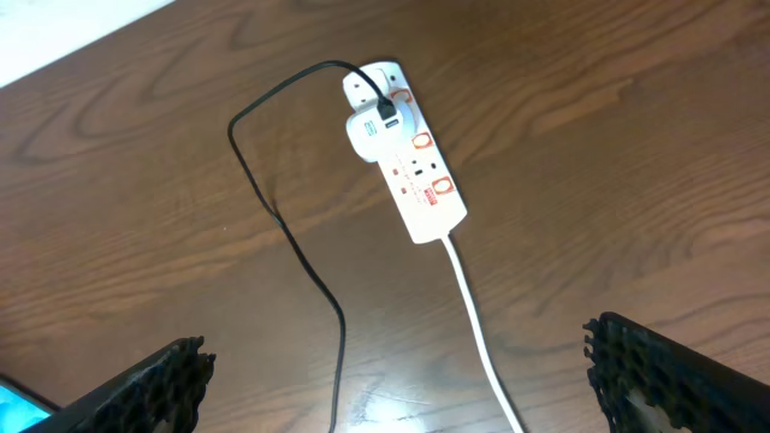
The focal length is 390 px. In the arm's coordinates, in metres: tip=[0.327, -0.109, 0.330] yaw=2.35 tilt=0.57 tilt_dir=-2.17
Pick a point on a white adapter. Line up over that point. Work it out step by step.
White adapter: pixel (394, 142)
Spot straight below the gripper: (421, 287)
Gap right in the image ≈ -0.024 m
Gap up in the image ≈ 0.145 m
Image right, in the arm's axes = (cos(yaw), sin(yaw)) = (cos(2.35), sin(2.35)) = (-0.703, 0.711)
Image up, in the arm's axes = (-sin(yaw), cos(yaw)) = (-0.711, -0.703)
Move = gap right × image right + gap up × image up = -0.024 × (-0.703, 0.711) + 0.145 × (-0.711, -0.703) = (-0.086, -0.119) m
New position = tip + move = (0.327, -0.109) + (-0.086, -0.119) = (0.241, -0.228) m
Length of the move = √((-0.086)² + (-0.119)²) = 0.147 m
Already lined up (within 0.02 m)? 0.147 ≥ 0.02, so no
